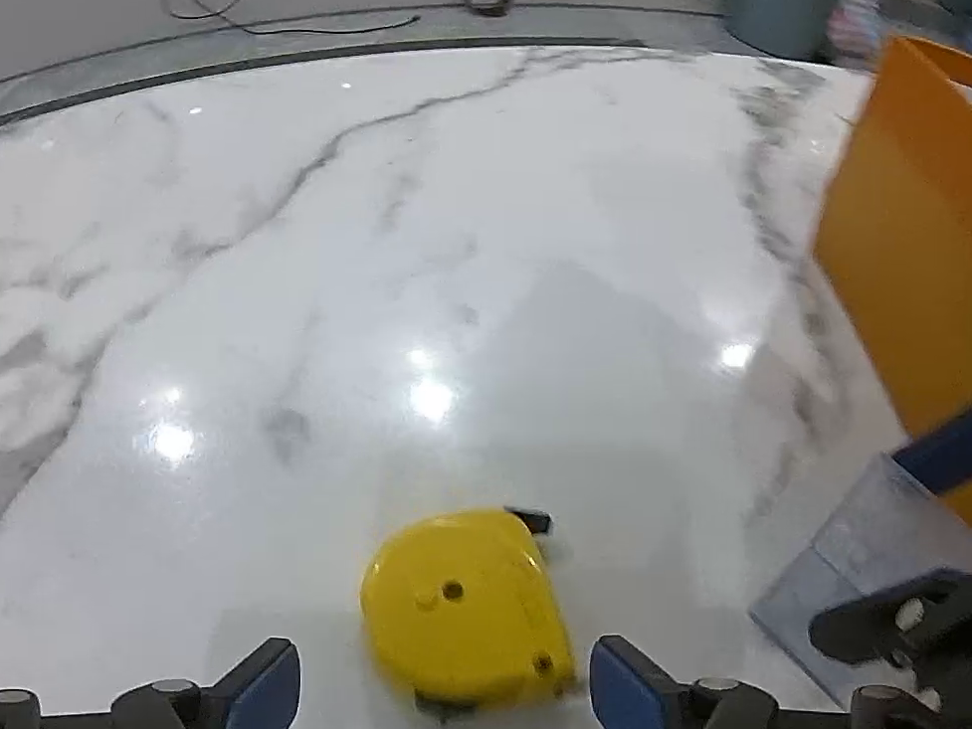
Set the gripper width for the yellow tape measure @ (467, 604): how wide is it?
About 4.9 centimeters.
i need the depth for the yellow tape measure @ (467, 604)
About 18.5 centimeters.
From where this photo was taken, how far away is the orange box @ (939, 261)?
About 21.6 centimeters.
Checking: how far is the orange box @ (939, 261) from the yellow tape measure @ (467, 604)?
About 20.6 centimeters.
